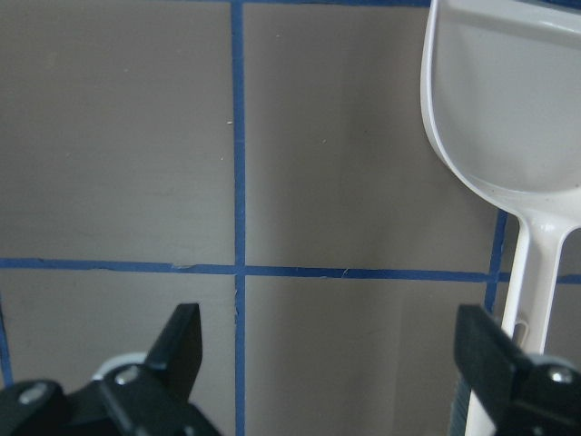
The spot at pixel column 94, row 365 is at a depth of 16.1 in.
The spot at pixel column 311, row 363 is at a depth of 15.9 in.
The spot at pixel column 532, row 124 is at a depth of 14.3 in.
